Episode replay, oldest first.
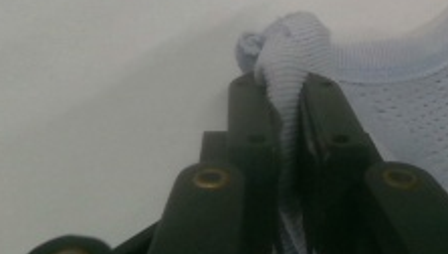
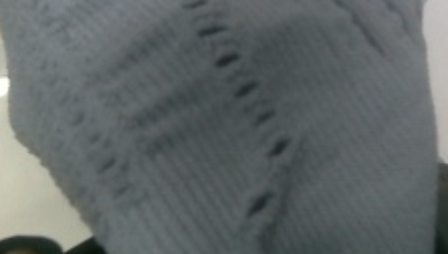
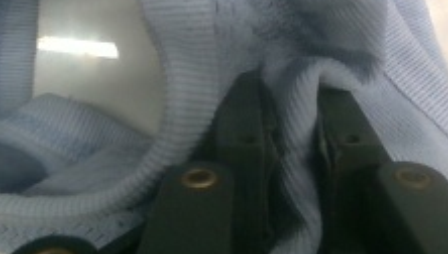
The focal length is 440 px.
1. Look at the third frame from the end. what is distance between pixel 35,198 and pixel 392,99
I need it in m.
0.101 m
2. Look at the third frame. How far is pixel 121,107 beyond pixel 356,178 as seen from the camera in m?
0.054 m
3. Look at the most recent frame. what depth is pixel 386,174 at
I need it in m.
0.071 m
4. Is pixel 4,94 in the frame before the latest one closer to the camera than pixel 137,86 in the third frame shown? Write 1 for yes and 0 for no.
0
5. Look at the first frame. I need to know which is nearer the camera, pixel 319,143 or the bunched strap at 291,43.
pixel 319,143
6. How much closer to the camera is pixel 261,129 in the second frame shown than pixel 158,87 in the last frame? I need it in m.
0.072 m
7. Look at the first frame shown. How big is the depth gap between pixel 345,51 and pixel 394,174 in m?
0.058 m
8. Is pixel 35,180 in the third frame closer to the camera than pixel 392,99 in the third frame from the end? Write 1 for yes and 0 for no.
1
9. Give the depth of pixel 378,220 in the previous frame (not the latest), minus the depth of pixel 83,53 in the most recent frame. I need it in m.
-0.065 m
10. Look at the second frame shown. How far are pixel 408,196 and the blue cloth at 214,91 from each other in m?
0.033 m
